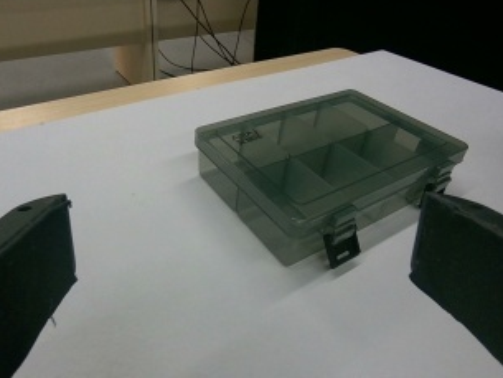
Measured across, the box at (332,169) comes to 20 cm.
